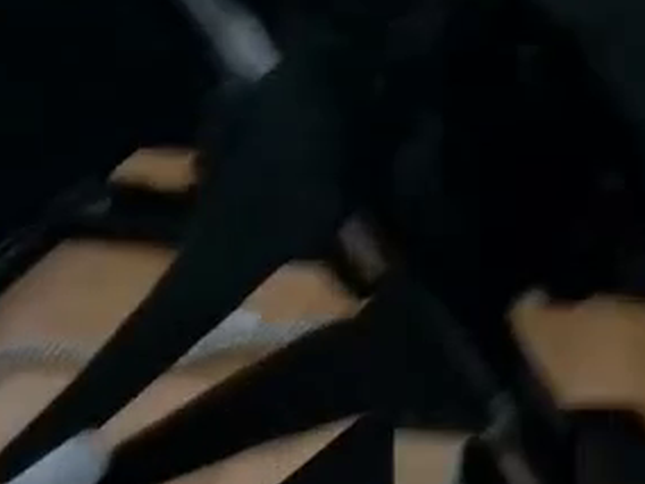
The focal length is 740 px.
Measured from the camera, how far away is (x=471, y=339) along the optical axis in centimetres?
13.2

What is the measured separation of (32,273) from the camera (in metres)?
0.57

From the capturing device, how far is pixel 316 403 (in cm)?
13.4

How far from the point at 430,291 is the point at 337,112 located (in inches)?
1.43

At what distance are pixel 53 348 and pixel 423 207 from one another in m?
0.40

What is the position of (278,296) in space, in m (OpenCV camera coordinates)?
(-0.030, 0.040, 0.534)

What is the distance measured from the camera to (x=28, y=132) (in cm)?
133.6

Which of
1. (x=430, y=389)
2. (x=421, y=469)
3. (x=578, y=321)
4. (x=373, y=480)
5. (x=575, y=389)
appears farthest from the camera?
(x=578, y=321)

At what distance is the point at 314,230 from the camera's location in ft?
0.43

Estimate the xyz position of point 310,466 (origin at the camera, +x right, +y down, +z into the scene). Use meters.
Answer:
(-0.001, 0.026, 0.083)

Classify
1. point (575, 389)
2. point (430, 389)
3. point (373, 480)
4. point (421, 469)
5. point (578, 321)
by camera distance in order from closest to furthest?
point (373, 480), point (430, 389), point (421, 469), point (575, 389), point (578, 321)

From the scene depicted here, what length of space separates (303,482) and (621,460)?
0.124 ft

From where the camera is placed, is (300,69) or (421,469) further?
(421,469)

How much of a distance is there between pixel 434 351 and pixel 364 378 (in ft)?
0.04

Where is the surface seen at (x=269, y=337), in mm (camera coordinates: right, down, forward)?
(-34, 63, 484)

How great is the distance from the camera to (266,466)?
38.9cm

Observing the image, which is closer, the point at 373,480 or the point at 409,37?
the point at 373,480

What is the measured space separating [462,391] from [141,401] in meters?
0.34

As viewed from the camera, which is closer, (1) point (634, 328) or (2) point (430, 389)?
(2) point (430, 389)

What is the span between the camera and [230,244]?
13.0cm

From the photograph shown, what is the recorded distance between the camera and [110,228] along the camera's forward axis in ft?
2.00

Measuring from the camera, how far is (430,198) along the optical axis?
0.13 m

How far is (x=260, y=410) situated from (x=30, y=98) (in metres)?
1.28
